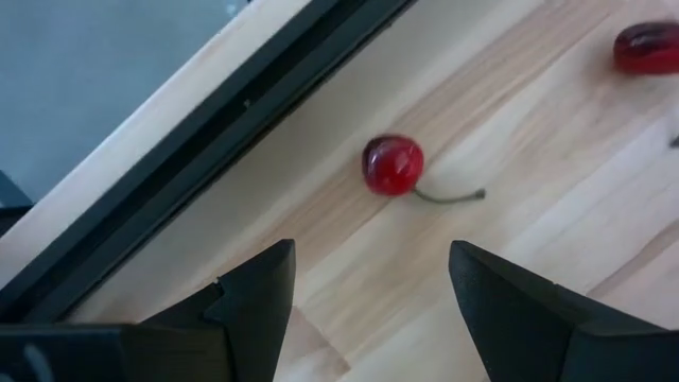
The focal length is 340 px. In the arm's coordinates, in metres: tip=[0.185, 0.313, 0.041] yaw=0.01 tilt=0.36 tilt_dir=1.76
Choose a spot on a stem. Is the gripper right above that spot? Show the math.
Stem: pixel (480, 195)
Going straight down, the gripper lands at: (372, 240)
Gap right in the image ≈ 0.044 m
Gap up in the image ≈ 0.019 m
Image right, in the arm's axes = (cos(yaw), sin(yaw)) = (cos(0.01), sin(0.01)) = (1.000, 0.010)
Image up, in the arm's axes = (-sin(yaw), cos(yaw)) = (-0.010, 1.000)
Move = gap right × image right + gap up × image up = 0.044 × (1.000, 0.010) + 0.019 × (-0.010, 1.000) = (0.044, 0.019) m
Goal = tip + move = (0.185, 0.313) + (0.044, 0.019) = (0.229, 0.332) m
Distance to move = √(0.044² + 0.019²) = 0.048 m
Lined up (within 0.02 m)? 0.048 ≥ 0.02, so no
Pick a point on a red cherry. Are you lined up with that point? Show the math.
Red cherry: pixel (393, 153)
Going straight down, the gripper lands at: (372, 240)
Gap right in the image ≈ 0.007 m
Gap up in the image ≈ 0.034 m
Image right, in the arm's axes = (cos(yaw), sin(yaw)) = (cos(0.01), sin(0.01)) = (1.000, 0.010)
Image up, in the arm's axes = (-sin(yaw), cos(yaw)) = (-0.010, 1.000)
Move = gap right × image right + gap up × image up = 0.007 × (1.000, 0.010) + 0.034 × (-0.010, 1.000) = (0.007, 0.034) m
Goal = tip + move = (0.185, 0.313) + (0.007, 0.034) = (0.192, 0.347) m
Distance to move = √(0.007² + 0.034²) = 0.035 m
Lined up (within 0.02 m)? 0.035 ≥ 0.02, so no
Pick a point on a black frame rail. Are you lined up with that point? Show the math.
Black frame rail: pixel (331, 30)
Going straight down, the gripper lands at: (372, 240)
Gap right in the image ≈ -0.013 m
Gap up in the image ≈ 0.076 m
Image right, in the arm's axes = (cos(yaw), sin(yaw)) = (cos(0.01), sin(0.01)) = (1.000, 0.010)
Image up, in the arm's axes = (-sin(yaw), cos(yaw)) = (-0.010, 1.000)
Move = gap right × image right + gap up × image up = -0.013 × (1.000, 0.010) + 0.076 × (-0.010, 1.000) = (-0.014, 0.076) m
Goal = tip + move = (0.185, 0.313) + (-0.014, 0.076) = (0.171, 0.389) m
Distance to move = √((-0.014)² + 0.076²) = 0.077 m
Lined up (within 0.02 m)? 0.077 ≥ 0.02, so no
